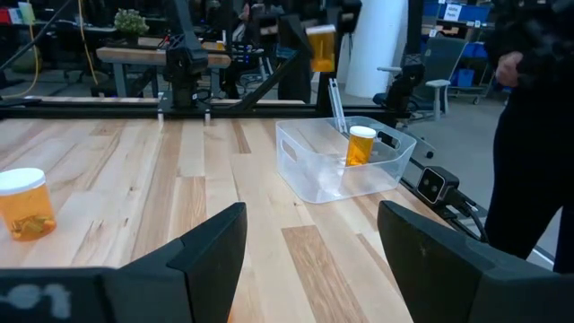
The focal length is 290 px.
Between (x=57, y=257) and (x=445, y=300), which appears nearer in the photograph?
(x=445, y=300)

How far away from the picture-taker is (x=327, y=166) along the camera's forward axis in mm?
385

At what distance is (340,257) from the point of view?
1.089ft

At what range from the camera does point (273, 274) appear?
299mm

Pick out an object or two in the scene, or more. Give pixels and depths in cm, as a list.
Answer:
- basket (305,170): 40.0 cm

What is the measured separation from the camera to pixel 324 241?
352 millimetres

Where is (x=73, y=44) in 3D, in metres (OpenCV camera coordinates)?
(-2.445, -1.363, 3.260)

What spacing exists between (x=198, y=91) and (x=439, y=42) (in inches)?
112.63

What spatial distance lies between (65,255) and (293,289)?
0.779ft

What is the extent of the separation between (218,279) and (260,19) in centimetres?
47.0

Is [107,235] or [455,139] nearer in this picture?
[107,235]

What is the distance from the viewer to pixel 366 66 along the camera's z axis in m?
3.503

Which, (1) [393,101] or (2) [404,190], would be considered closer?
(2) [404,190]

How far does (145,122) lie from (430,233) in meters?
0.697

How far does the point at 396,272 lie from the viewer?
0.299 feet

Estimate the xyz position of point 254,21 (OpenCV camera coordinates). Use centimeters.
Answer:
(-5.7, -23.1, 46.9)

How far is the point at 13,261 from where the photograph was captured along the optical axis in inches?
11.19

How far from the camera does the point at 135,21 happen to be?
2.274 m
